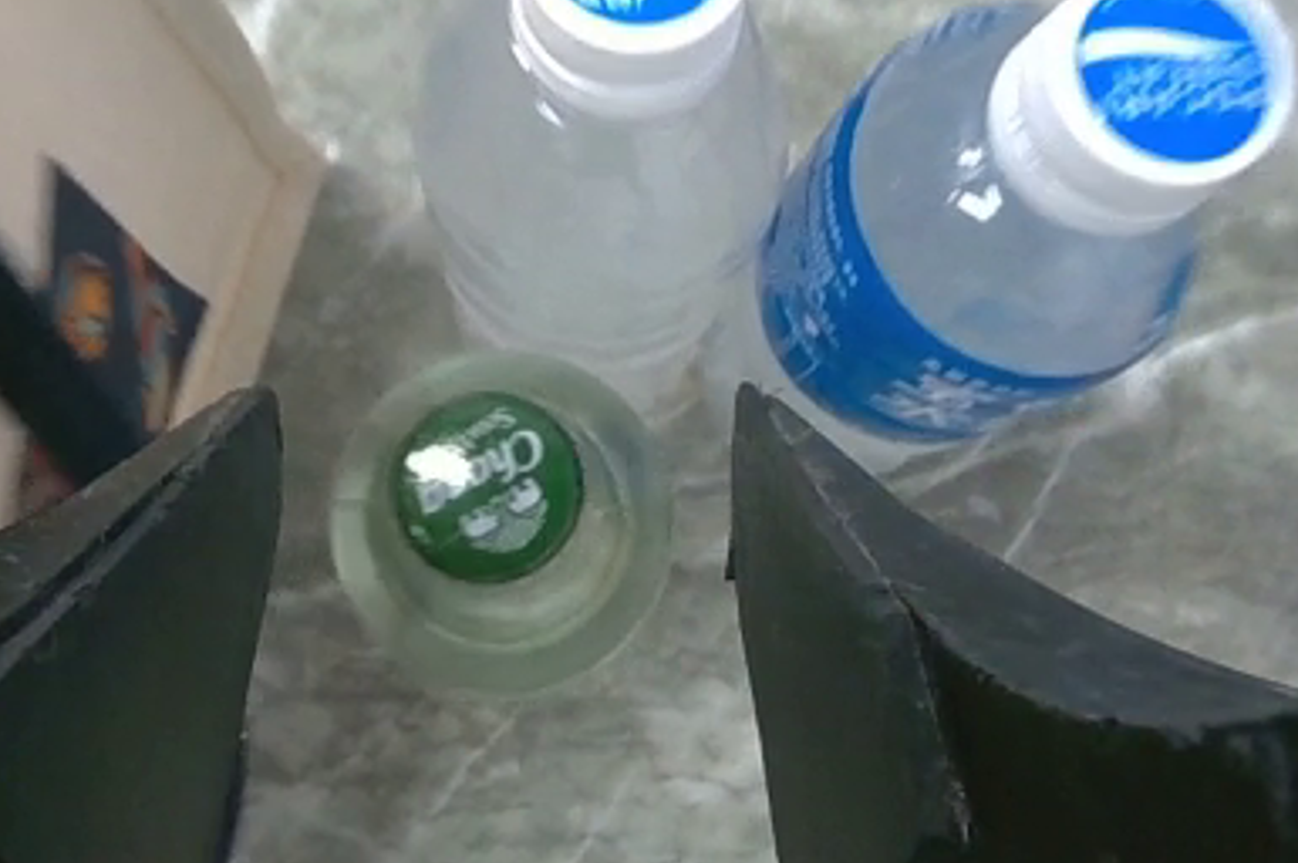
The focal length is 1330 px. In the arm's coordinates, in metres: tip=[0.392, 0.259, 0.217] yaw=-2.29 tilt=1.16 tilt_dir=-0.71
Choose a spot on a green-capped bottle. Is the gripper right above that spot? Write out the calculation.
Green-capped bottle: at (500, 497)
Going straight down, the gripper lands at: (514, 470)
Error right in the picture ≈ -0.002 m
Error up in the picture ≈ -0.003 m
Picture right, in the arm's axes = (cos(yaw), sin(yaw)) = (cos(-2.29), sin(-2.29)) = (-0.659, -0.752)
Picture up, in the arm's axes = (-sin(yaw), cos(yaw)) = (0.752, -0.659)
Move = error right × picture right + error up × picture up = -0.002 × (-0.659, -0.752) + (-0.003) × (0.752, -0.659) = (-0.001, 0.003) m
New position = tip + move = (0.392, 0.259) + (-0.001, 0.003) = (0.391, 0.262) m
Length of the move = √((-0.001)² + 0.003²) = 0.003 m
Lined up (within 0.02 m)? 0.003 < 0.02, so yes
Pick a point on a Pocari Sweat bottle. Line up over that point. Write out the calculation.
Pocari Sweat bottle: at (979, 237)
Going straight down, the gripper lands at: (514, 470)
Error right in the picture ≈ 0.067 m
Error up in the picture ≈ 0.033 m
Picture right, in the arm's axes = (cos(yaw), sin(yaw)) = (cos(-2.29), sin(-2.29)) = (-0.659, -0.752)
Picture up, in the arm's axes = (-sin(yaw), cos(yaw)) = (0.752, -0.659)
Move = error right × picture right + error up × picture up = 0.067 × (-0.659, -0.752) + 0.033 × (0.752, -0.659) = (-0.019, -0.072) m
New position = tip + move = (0.392, 0.259) + (-0.019, -0.072) = (0.373, 0.187) m
Length of the move = √((-0.019)² + (-0.072)²) = 0.074 m
Lined up to begin with (within 0.02 m)? 0.074 ≥ 0.02, so no
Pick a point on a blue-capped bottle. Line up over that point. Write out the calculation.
Blue-capped bottle: at (598, 119)
Going straight down, the gripper lands at: (514, 470)
Error right in the picture ≈ 0.012 m
Error up in the picture ≈ 0.046 m
Picture right, in the arm's axes = (cos(yaw), sin(yaw)) = (cos(-2.29), sin(-2.29)) = (-0.659, -0.752)
Picture up, in the arm's axes = (-sin(yaw), cos(yaw)) = (0.752, -0.659)
Move = error right × picture right + error up × picture up = 0.012 × (-0.659, -0.752) + 0.046 × (0.752, -0.659) = (0.027, -0.039) m
New position = tip + move = (0.392, 0.259) + (0.027, -0.039) = (0.419, 0.220) m
Length of the move = √(0.027² + (-0.039)²) = 0.047 m
Lined up to begin with (within 0.02 m)? 0.047 ≥ 0.02, so no
